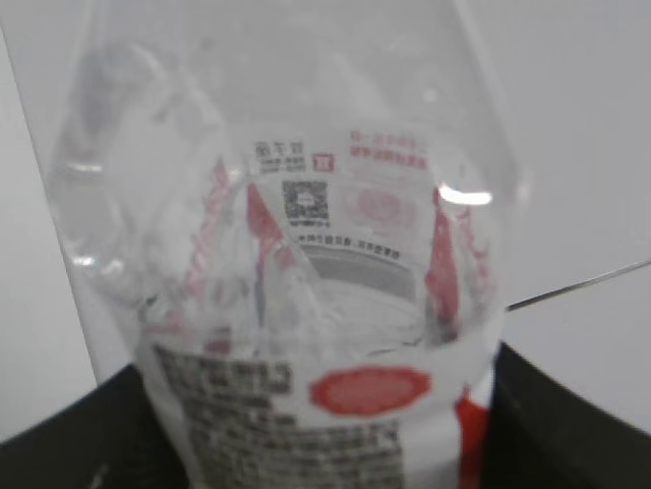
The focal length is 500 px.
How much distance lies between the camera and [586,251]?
299mm

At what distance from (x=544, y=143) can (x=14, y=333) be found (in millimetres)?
337

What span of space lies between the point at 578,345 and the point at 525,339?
30 mm

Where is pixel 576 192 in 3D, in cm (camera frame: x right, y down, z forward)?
(14.9, -2.0, 30.2)

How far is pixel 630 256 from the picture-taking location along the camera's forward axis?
0.973 feet

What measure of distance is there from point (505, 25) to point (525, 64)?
26mm

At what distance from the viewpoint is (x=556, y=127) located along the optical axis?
305 mm

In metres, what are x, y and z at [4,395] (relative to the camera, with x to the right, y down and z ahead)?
(-0.190, 0.100, 0.295)

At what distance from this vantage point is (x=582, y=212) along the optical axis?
30.1 centimetres

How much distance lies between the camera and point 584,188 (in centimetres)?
30.1

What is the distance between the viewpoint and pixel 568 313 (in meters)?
0.299

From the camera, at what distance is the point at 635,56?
303 millimetres

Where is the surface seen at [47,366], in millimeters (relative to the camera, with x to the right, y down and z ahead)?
(-168, 84, 301)

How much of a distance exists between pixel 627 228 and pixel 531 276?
0.062 m

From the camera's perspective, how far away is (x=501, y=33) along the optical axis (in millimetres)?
306

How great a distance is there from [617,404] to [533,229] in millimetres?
112

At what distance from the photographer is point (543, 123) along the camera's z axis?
30.6 cm

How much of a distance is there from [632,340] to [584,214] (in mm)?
78
